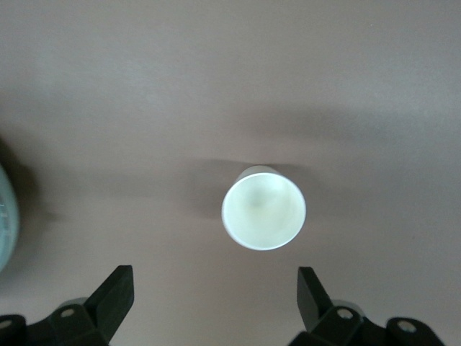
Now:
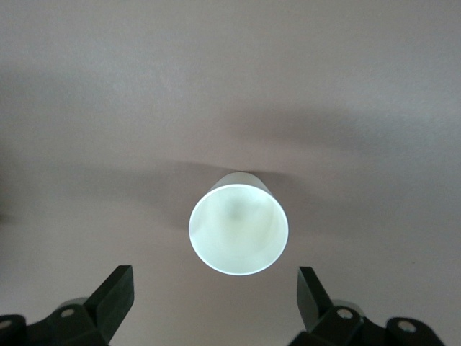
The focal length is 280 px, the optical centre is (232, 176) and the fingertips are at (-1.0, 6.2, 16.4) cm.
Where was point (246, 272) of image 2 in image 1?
[270, 247]
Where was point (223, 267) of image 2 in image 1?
[251, 244]
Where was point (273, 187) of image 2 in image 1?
[289, 176]
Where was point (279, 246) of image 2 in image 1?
[297, 225]
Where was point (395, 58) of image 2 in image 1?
[387, 60]
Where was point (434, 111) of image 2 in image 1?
[423, 104]
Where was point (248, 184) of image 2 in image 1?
[267, 175]
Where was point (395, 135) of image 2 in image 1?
[390, 127]
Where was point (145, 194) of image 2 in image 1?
[176, 190]
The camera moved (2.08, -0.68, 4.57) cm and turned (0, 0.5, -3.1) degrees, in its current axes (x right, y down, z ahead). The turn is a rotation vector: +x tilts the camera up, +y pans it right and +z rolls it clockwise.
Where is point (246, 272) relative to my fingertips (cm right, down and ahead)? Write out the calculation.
In image 1: (270, 247)
Lens distortion: small
Without the rotation = (270, 247) rotated by (0, -0.5, 3.1) degrees = (264, 249)
Shift in y = 249 − 272 = -23 px
Pixels from centre = 249 − 176 = 73 px
Depth = (focal length × move down − pixels from centre × move ahead) / shift = (280 × (-0.68) − 73 × 4.57) / (-23) = (-190.4 − 333.61) / (-23) = -524.01 / (-23) = 22.8 cm
Right of the camera = (x − centre x) × depth / focal length = (246 − 232) × 22.8 / 280 = 1.1 cm
Down from the camera = (y − centre y) × depth / focal length = (272 − 176) × 22.8 / 280 = 7.8 cm
From the fingertips = (right, down, depth) − fingertips = (1.1, 7.8, 22.8) − (-1.0, 6.2, 16.4) = (2.1, 1.6, 6.4) cm
Is that point where the fingertips would close? no
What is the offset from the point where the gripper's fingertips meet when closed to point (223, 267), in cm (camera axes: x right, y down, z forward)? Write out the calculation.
In image 1: (251, 244)
Lens distortion: small
Without the rotation = (251, 244) rotated by (0, -0.5, 3.1) degrees = (245, 245)
Shift in x = 245 − 223 = 22 px
Pixels from centre = 245 − 232 = 13 px
Depth = (focal length × move right − pixels from centre × move ahead) / shift = (280 × 2.08 − 13 × 4.57) / 22 = (582.4 − 59.41) / 22 = 522.99 / 22 = 23.8 cm
Right of the camera = (x − centre x) × depth / focal length = (223 − 232) × 23.8 / 280 = -0.8 cm
Down from the camera = (y − centre y) × depth / focal length = (267 − 176) × 23.8 / 280 = 7.7 cm
From the fingertips = (right, down, depth) − fingertips = (-0.8, 7.7, 23.8) − (-1.0, 6.2, 16.4) = (0.2, 1.5, 7.4) cm
Is that point where the fingertips would close? no
